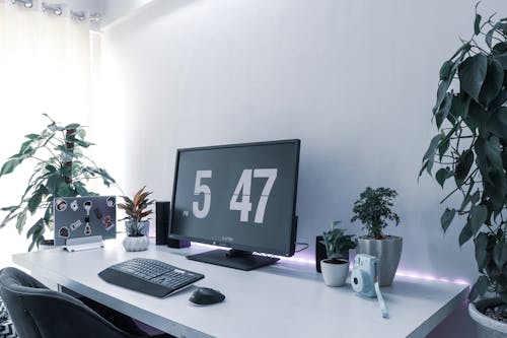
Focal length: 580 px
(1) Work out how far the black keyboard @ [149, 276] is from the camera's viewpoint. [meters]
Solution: About 2.160 m from the camera.
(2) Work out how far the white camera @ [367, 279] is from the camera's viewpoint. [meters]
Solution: About 1.969 m from the camera.
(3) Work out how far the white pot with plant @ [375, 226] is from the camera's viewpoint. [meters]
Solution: About 2.131 m from the camera.
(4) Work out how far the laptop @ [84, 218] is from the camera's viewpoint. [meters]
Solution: About 2.917 m from the camera.
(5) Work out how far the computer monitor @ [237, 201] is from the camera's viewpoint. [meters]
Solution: About 2.534 m from the camera.
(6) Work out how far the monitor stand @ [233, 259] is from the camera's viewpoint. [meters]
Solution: About 2.485 m from the camera.
